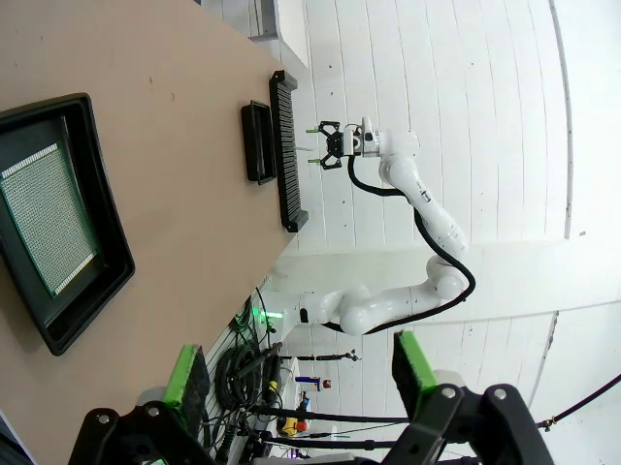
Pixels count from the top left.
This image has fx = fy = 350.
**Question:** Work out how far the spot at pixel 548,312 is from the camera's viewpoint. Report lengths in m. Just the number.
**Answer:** 2.02

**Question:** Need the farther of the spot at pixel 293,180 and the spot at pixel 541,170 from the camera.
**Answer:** spot at pixel 541,170

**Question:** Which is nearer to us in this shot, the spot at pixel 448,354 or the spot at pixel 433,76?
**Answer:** spot at pixel 433,76

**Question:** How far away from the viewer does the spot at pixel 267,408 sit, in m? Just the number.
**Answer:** 0.89

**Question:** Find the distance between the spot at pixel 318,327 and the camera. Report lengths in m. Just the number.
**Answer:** 2.45

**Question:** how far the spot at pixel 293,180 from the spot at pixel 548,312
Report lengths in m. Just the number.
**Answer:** 2.08

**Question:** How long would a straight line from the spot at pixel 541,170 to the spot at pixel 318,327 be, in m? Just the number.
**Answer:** 1.87

